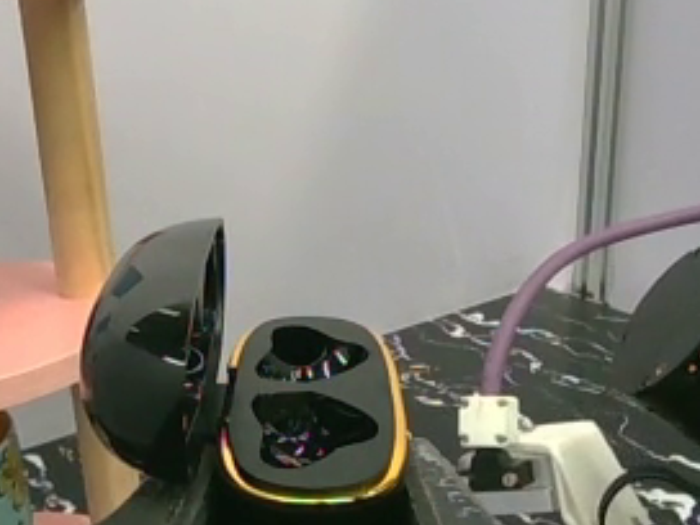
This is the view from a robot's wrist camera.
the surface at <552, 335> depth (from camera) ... 94.9 cm
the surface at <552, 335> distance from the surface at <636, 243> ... 18.4 cm
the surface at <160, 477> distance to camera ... 11.5 cm
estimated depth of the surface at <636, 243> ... 106.6 cm
